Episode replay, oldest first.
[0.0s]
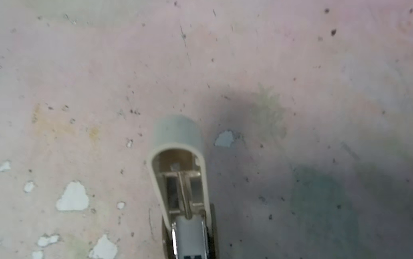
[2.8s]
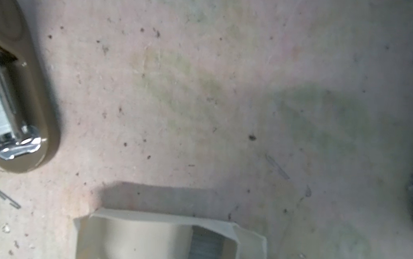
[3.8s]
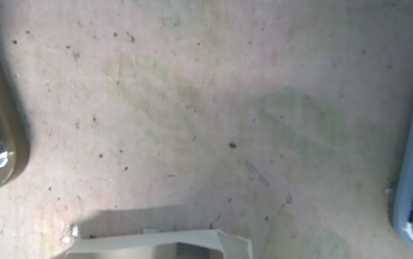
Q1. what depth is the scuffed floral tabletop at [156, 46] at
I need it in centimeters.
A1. Approximately 9.6 cm

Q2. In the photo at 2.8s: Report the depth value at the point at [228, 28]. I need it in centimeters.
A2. Approximately 10.3 cm

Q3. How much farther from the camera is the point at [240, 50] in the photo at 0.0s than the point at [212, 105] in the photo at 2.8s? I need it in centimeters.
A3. 8.1 cm

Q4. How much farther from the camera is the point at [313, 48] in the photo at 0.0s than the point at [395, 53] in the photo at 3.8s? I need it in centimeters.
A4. 8.1 cm

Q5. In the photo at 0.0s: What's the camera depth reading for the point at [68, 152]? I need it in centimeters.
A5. Approximately 16.7 cm

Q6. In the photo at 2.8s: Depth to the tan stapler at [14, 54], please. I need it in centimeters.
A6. Approximately 8.9 cm

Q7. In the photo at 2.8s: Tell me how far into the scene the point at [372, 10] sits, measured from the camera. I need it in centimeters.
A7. Approximately 10.4 cm

